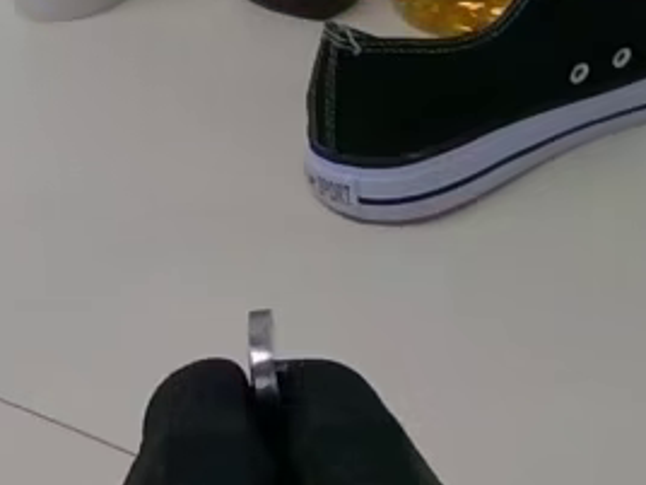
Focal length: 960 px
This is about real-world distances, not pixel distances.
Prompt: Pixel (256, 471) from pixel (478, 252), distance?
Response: 33.2 cm.

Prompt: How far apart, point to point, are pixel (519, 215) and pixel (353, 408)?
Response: 34.2 cm.

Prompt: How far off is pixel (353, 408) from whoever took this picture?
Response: 8.2 cm.

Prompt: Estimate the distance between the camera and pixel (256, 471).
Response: 7.1 cm.

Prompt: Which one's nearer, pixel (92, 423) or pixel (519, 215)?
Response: Pixel (92, 423).

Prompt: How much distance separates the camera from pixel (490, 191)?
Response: 42.5 cm.

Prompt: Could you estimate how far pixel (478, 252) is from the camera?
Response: 39.7 cm.

